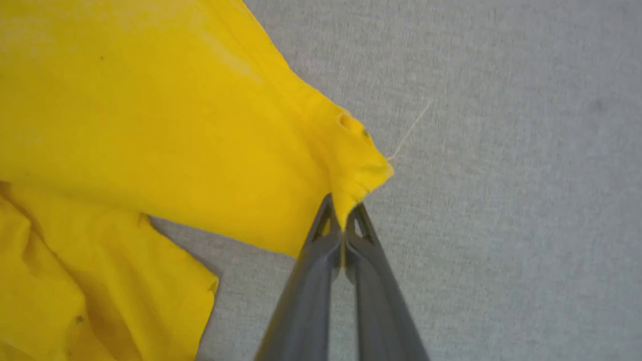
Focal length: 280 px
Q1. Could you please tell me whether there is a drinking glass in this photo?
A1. No, there isn't.

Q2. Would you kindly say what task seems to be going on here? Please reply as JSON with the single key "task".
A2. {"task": "handling a piece of yellow cloth with the gripper, perhaps to fold or move it"}

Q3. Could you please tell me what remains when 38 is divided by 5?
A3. The remainder is 3 when 38 is divided by 5.

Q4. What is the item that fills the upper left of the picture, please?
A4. A yellow cloth.

Q5. What's the distance to the surface at (x=256, y=203) from the camera position?
A5. 150 mm

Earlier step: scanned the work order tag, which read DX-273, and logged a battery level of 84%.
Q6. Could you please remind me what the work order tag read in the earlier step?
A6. The work order tag read DX-273.

Q7. distance camera the point at (x=142, y=115)
A7. 151 mm

